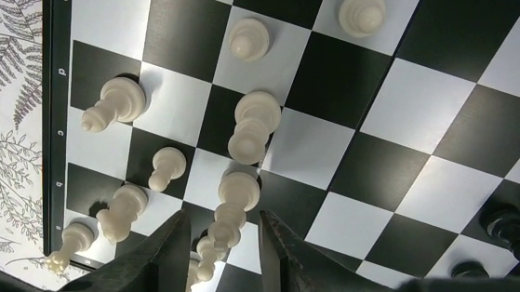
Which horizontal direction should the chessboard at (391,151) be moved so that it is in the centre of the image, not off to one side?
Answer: left
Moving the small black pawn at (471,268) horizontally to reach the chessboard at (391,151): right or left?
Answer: left
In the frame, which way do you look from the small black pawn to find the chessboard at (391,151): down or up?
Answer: up
